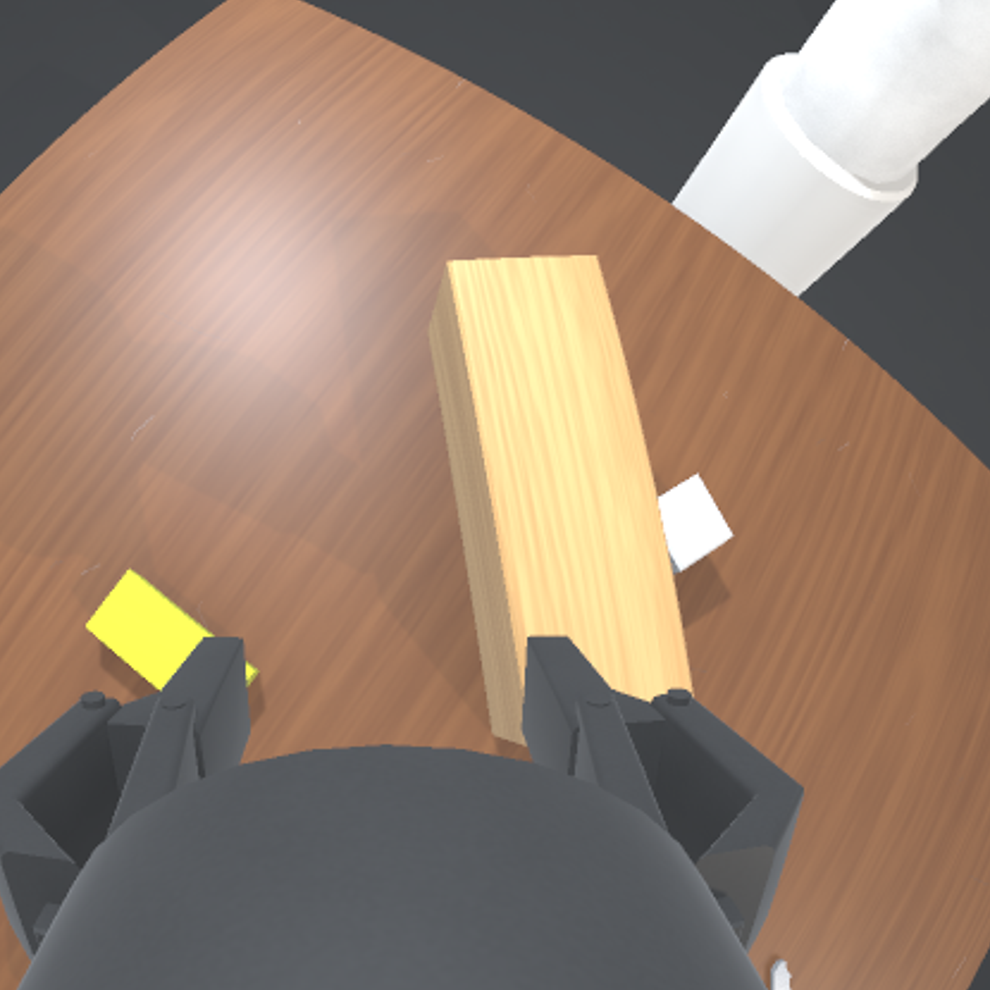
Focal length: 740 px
(1) What's the horizontal offset of the block @ <552, 478> from the tool tip in this view in centimeters?
Solution: right by 4.2
(2) Going by the picture from the wrist, should the gripper shift up or shift down to point at the block @ <552, 478>?
Solution: up
(3) What forward distance along the gripper's axis separates the fingertips from the cube @ <690, 523> in centimeters? Number only.
Solution: 5.0
(4) In the gripper's own frame, where vertically is the cube @ <690, 523> compared with the gripper's line of pointing in centimeters?
Solution: up by 2.5
(5) If I want the fingers aimed exactly at pixel <945, 902>, how do I shift them without going forward in centimeters?
Solution: right by 21.7; down by 12.3
(6) In gripper-forward terms, how far away is the block @ <149, 630> from the tips in centimeters? Number only.
Solution: 3.6
(7) remaining gripper advance to the block @ <552, 478> in centimeters? Number only.
Solution: 2.8
